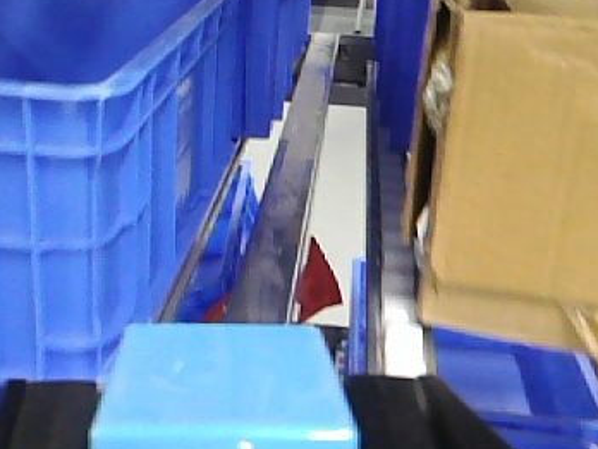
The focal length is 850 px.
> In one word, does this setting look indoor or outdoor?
Indoor
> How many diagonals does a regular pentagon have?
A regular pentagon has five diagonals.
> How far away does the point located at <597, 153> sit from the point where this was shot?
0.459 meters.
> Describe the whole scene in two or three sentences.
A light blue block-like object sits at the bottom of the view, with dark parts on either side of it. Behind it, a long grey metal bar runs away from the camera between a large blue plastic crate on the left and brown cardboard on the right. More blue plastic and a small dark red piece can be seen around the bar.
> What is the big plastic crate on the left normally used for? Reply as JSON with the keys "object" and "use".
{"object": "plastic crate", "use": "storing and carrying items"}
